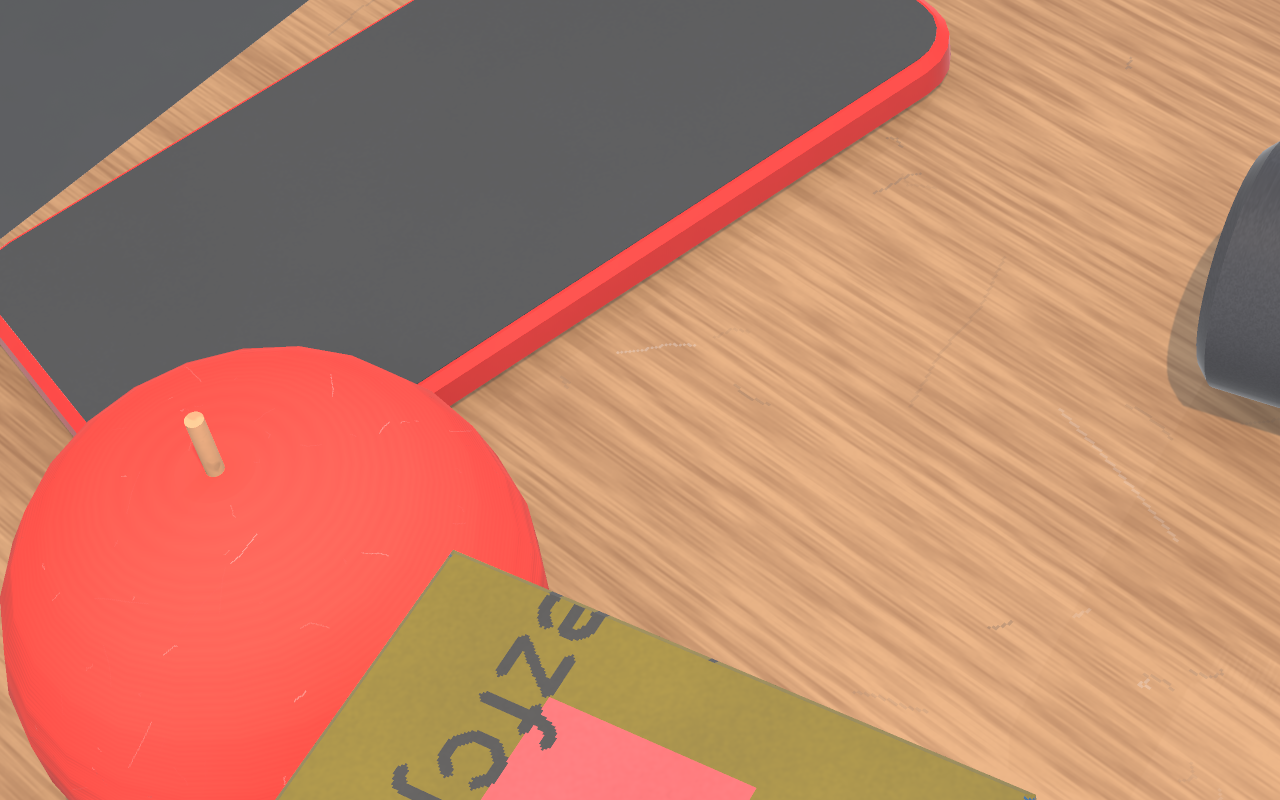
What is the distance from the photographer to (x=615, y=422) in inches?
16.79

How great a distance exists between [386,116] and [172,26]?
1445 mm

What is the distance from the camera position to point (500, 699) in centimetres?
30.3

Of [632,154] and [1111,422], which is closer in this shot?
[1111,422]

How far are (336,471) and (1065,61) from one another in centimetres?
17.1

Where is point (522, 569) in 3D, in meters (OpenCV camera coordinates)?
(-0.015, 0.022, 0.359)

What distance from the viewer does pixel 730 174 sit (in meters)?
0.444

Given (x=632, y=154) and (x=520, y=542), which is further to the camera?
(x=632, y=154)

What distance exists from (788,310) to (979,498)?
47mm

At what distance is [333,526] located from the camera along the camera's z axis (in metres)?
0.341

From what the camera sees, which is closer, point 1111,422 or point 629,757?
point 629,757

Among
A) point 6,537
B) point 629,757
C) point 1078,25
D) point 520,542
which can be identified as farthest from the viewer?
point 1078,25

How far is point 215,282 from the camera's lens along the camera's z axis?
44.4 centimetres

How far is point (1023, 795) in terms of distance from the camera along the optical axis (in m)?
0.287

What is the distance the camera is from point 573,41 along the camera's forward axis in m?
0.467

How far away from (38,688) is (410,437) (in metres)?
0.056

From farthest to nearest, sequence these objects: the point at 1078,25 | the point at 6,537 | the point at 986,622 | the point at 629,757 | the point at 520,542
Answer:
1. the point at 1078,25
2. the point at 6,537
3. the point at 986,622
4. the point at 520,542
5. the point at 629,757

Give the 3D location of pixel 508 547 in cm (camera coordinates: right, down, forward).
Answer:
(-1.7, 1.9, 35.7)

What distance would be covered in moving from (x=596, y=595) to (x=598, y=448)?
2.7 cm

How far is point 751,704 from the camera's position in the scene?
298 mm

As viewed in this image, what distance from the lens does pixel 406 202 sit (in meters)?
0.449

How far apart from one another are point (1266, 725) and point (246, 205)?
0.184 m

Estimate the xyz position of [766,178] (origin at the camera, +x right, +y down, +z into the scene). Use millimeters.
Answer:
(20, -36, 445)
